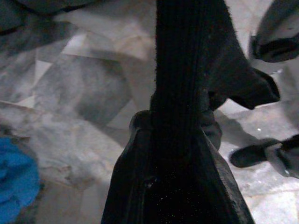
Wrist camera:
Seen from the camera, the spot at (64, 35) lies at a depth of 94.1 cm.
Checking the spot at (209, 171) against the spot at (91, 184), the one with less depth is the spot at (209, 171).
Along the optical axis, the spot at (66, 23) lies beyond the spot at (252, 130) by 27.0 cm.
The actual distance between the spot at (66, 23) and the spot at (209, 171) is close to 110.3 cm.
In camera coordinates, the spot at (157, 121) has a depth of 6.7 cm.
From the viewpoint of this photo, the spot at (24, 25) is 98.6 cm away.
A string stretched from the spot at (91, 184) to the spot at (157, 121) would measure 83.1 cm.
